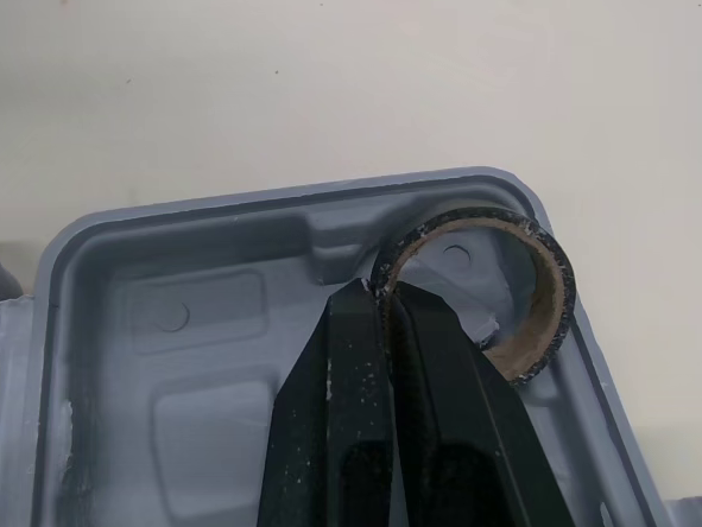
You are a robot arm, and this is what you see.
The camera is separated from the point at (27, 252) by 12.6 centimeters.
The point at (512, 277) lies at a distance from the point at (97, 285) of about 10.1 centimeters.
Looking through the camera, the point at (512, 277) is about 11.7 centimeters away.
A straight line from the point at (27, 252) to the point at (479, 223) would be 12.0 centimeters long.
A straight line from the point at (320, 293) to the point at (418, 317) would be 4.5 centimeters long.
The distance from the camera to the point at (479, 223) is 8.9 centimeters.
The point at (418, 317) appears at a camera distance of 7.8 centimeters.
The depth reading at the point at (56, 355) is 9.9 centimeters.
